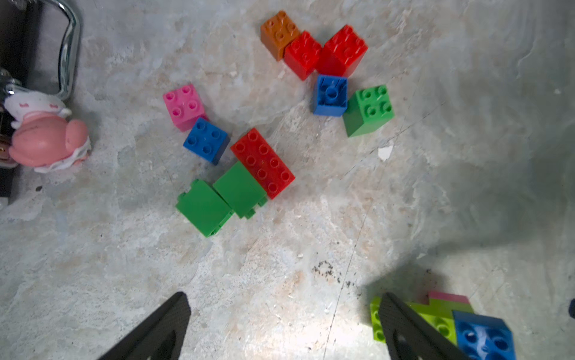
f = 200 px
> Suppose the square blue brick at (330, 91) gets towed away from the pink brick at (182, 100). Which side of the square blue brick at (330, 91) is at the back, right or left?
Left.
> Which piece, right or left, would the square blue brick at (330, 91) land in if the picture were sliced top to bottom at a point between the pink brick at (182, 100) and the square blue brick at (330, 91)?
Right.
